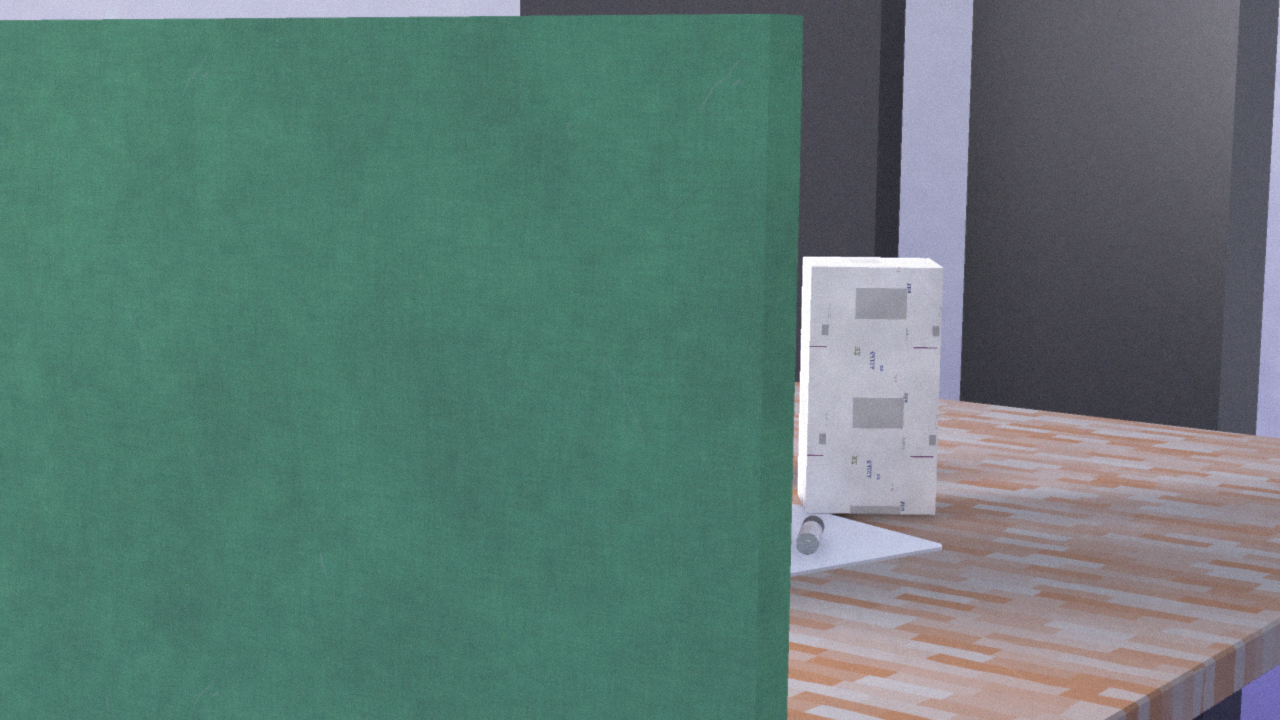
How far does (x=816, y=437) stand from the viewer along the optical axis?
1.380 m

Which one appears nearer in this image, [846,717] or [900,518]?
[846,717]

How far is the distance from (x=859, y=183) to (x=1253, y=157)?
0.547 meters

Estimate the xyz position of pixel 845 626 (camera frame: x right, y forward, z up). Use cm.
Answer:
(11.1, 111.4, -14.4)

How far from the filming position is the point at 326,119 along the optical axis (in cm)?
77.8

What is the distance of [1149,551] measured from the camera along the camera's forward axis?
4.266 ft

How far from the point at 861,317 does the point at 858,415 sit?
6.6 cm

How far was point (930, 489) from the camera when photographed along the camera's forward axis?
4.545ft

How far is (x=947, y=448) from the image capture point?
165.2cm

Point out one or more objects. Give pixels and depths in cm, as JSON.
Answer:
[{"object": "box", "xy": [869, 385], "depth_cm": 137.6}]

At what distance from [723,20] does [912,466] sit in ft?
2.477

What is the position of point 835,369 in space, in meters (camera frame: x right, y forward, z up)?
(0.130, 1.374, -0.006)

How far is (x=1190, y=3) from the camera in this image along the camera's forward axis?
2816 mm

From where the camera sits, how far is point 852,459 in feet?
4.536

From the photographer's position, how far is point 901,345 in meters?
1.372

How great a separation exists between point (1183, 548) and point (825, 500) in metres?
0.235

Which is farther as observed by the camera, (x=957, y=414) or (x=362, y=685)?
(x=957, y=414)

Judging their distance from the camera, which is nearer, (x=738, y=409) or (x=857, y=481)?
(x=738, y=409)
